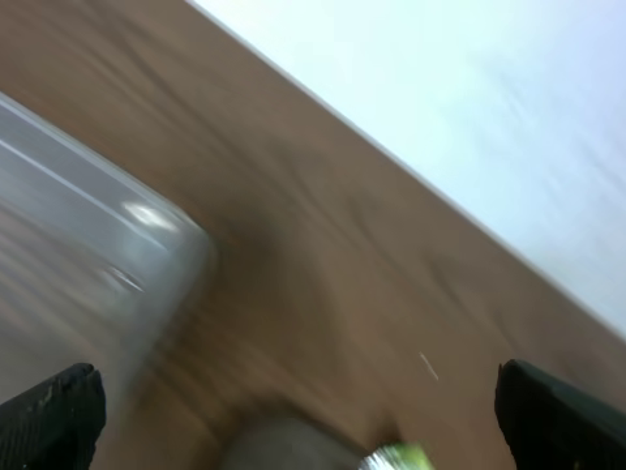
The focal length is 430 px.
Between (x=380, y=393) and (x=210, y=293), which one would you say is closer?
(x=210, y=293)

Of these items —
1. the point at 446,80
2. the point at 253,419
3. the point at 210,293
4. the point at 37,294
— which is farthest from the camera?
the point at 446,80

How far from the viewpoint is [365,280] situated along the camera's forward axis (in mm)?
398

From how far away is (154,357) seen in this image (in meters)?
0.28

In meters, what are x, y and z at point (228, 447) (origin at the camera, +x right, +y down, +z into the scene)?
(-0.056, 0.140, 0.275)

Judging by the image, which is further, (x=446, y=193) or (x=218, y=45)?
(x=446, y=193)

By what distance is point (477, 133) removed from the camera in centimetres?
43.8

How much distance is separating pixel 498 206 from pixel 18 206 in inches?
18.28

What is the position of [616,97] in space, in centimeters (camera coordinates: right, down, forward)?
(26.2, -11.9, 37.4)

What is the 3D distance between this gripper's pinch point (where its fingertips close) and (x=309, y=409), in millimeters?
242

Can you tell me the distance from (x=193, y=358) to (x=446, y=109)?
1.095 ft

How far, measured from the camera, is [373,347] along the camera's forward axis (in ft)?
1.21

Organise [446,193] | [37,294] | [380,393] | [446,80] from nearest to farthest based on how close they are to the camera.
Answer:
[37,294] → [380,393] → [446,80] → [446,193]

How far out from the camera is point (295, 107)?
44.8cm

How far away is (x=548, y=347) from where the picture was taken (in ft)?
1.62

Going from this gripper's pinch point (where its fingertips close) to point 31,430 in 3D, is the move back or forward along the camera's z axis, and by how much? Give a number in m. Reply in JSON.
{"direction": "back", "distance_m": 0.026}

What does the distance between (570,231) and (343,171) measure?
27.0 cm

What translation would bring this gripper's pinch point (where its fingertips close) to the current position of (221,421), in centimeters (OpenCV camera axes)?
(-5.7, 9.1, 18.6)

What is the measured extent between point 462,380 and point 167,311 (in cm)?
28.1

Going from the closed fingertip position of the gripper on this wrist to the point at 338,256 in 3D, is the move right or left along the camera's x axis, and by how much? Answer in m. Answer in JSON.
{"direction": "right", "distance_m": 0.028}

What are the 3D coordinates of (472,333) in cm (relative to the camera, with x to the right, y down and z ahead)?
(16.3, 10.1, 44.0)

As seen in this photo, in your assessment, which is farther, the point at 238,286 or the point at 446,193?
the point at 446,193

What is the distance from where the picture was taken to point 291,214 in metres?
0.39

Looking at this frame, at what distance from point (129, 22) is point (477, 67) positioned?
1.064ft

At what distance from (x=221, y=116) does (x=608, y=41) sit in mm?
329

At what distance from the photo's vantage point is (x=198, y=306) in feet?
1.01

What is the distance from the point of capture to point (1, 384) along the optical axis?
0.23m
